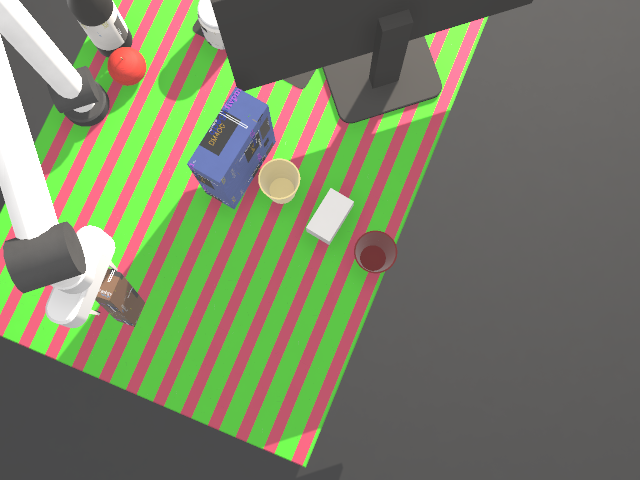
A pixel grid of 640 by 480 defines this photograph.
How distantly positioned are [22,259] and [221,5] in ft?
1.481

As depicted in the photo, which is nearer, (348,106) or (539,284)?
(348,106)

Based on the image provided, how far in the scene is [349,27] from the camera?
52.20 inches

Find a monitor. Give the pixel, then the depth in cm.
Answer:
(343, 34), 134.6 cm

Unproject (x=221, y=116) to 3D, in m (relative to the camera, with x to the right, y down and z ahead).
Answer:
(-0.171, -0.214, 1.356)

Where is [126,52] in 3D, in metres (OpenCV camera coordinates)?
(-0.381, -0.369, 1.542)

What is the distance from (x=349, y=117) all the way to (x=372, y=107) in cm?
5.1

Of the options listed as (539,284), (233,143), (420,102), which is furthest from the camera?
(539,284)

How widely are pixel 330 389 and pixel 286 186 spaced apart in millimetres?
407

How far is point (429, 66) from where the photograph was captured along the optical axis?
1593 mm

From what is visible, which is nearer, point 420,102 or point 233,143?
point 233,143

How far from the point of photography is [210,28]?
59.97 inches

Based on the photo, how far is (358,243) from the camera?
146.9 cm

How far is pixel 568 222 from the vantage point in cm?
234.0

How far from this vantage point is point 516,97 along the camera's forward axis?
2405 millimetres

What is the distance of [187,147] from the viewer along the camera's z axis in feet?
5.180

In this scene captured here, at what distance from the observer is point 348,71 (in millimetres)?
1592

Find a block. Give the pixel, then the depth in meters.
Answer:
[329, 216], 1.511 meters

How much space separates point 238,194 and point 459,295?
100.2 cm
